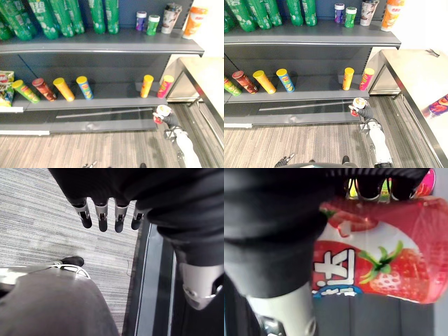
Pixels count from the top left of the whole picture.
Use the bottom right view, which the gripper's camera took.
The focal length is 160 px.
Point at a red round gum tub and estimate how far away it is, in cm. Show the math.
Pixel: (400, 257)
Edge pixels: (381, 295), (390, 203)
Apparent size = √((390 - 381)² + (295 - 203)²) = 92 px
Actual size ≈ 5.0 cm
Depth = focal length · actual size / apparent size = 160 · 5.0 / 92 = 8.7 cm
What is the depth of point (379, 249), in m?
0.084
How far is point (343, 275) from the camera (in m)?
0.087
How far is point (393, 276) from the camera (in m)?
0.087
